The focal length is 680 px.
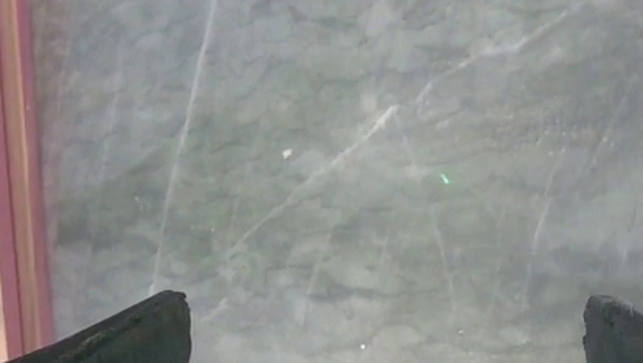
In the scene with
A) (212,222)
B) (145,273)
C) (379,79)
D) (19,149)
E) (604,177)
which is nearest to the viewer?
(604,177)

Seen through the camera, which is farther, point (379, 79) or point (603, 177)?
point (379, 79)

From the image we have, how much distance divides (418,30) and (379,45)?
0.015 meters

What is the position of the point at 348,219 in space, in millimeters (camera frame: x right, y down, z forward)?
(10, 13, 232)

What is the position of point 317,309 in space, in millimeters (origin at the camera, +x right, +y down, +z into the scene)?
(-1, 46, 243)

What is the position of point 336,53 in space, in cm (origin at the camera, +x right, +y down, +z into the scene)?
(0.6, -4.2, 22.9)

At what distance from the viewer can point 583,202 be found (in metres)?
0.185

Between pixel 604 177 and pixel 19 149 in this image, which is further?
pixel 19 149

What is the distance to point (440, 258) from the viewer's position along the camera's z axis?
21.3 centimetres

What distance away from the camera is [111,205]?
0.989 ft

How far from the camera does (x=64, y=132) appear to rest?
315mm

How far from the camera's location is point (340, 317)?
0.238 metres

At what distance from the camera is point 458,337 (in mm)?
211

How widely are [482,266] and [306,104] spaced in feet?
0.271

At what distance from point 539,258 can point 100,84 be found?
0.648 feet

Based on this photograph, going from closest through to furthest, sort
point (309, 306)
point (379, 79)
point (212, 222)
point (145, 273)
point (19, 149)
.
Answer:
point (379, 79) → point (309, 306) → point (212, 222) → point (145, 273) → point (19, 149)

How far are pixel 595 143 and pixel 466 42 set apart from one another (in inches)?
1.94

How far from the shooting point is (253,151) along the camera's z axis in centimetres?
25.3

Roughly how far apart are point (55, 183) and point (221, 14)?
0.123 m

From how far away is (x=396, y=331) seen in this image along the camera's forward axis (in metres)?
0.225

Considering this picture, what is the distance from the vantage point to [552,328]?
19.3 cm

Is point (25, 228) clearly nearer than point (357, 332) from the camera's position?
No

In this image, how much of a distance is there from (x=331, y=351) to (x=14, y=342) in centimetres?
17.3
